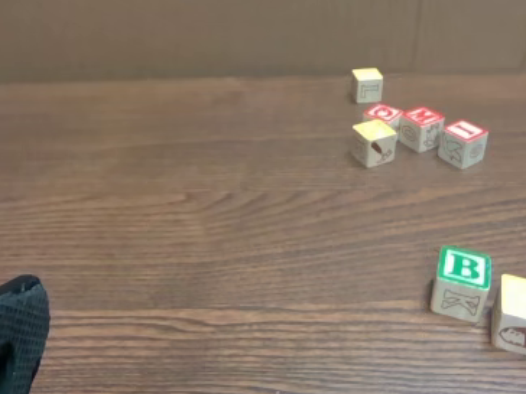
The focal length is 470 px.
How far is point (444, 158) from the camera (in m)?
0.430
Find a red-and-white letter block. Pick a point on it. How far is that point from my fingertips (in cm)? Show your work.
Where the fingertips would meet: pixel (283, 302), depth: about 9.5 cm
Red-and-white letter block: pixel (464, 137), depth: about 40.9 cm
Forward = object depth - fingertip depth = 40.9 - 9.5 = 31.4 cm
Right of the fingertips: about 15.4 cm
Down from the fingertips: about -3.2 cm
Distance = sqrt(forward^2 + right^2 + down^2) = sqrt(31.4^2 + 15.4^2 + (-3.2)^2) = 35.1 cm
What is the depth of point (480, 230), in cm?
35.0
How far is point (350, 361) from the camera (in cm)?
26.1
